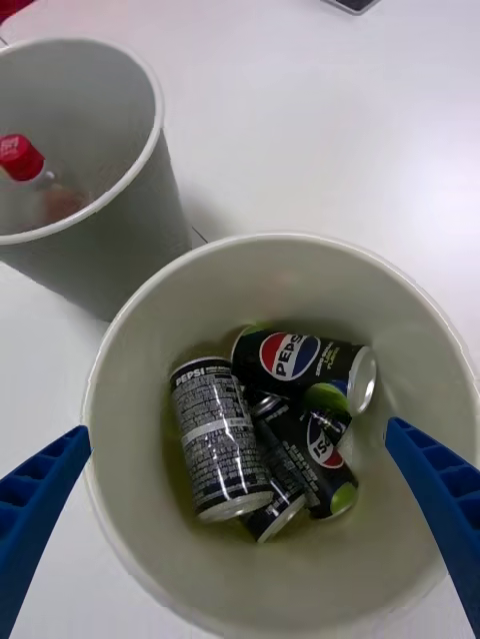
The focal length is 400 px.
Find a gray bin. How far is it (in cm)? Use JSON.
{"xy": [120, 230], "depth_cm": 30.7}
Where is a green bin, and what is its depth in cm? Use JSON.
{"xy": [419, 330], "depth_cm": 22.9}
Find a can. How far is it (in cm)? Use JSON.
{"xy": [216, 428], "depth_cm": 26.7}
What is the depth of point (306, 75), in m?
0.601
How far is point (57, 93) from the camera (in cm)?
36.9
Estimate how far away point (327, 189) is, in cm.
51.5
